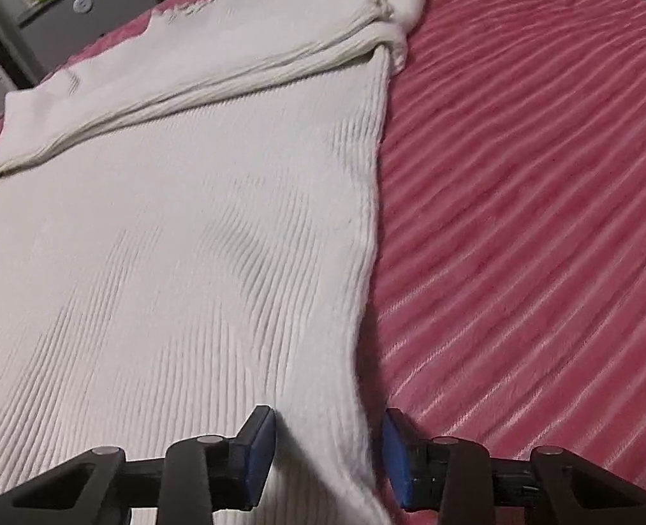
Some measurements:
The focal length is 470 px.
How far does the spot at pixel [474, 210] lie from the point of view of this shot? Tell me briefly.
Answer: From where the picture was taken, the spot at pixel [474, 210] is about 20.0 centimetres away.
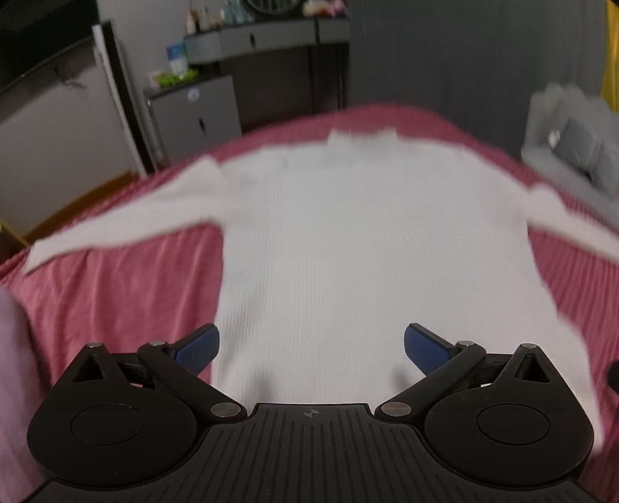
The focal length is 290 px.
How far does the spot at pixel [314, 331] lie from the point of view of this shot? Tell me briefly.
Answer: From where the picture was taken, the spot at pixel [314, 331] is about 25.8 centimetres away.
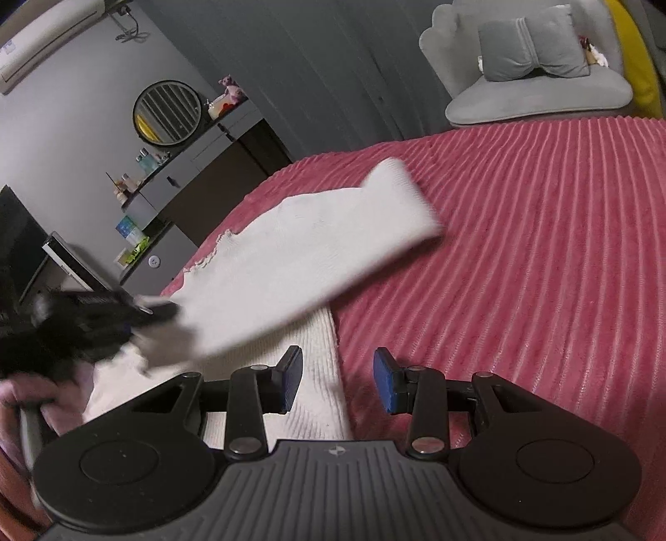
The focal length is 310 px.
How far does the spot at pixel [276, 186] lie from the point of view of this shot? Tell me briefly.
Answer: From where the picture was taken, the spot at pixel [276, 186] is about 56.5 centimetres away.
